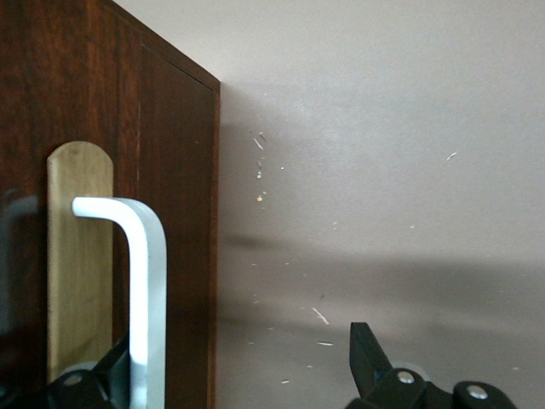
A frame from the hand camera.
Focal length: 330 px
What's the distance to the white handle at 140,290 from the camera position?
11.8 cm
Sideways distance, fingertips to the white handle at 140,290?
3.8 cm to the left
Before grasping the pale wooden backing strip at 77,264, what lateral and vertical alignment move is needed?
6.7 cm to the left, then 4.3 cm up
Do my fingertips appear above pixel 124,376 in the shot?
yes
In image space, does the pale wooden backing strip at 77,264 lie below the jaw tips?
no
